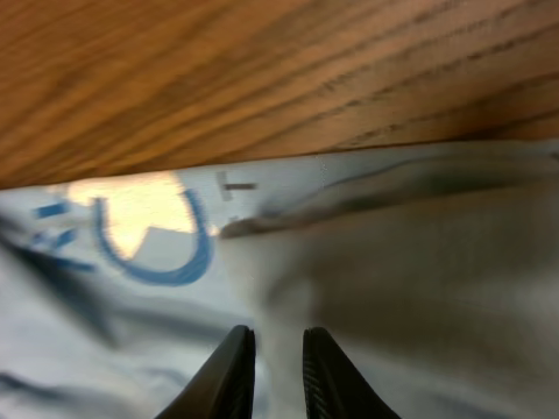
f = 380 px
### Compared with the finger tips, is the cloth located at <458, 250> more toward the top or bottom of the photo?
The cloth located at <458, 250> is nearer the top of the photo than the finger tips.

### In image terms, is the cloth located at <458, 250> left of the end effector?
No

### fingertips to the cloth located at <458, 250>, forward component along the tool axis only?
It's 3.3 centimetres.

